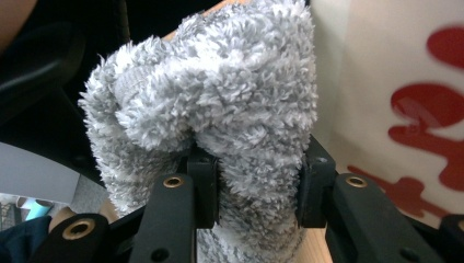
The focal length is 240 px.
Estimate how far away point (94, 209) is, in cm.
114.7
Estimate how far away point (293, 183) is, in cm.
7.9
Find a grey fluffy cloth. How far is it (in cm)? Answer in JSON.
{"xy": [213, 88], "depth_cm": 6.7}
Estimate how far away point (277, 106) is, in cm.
7.0
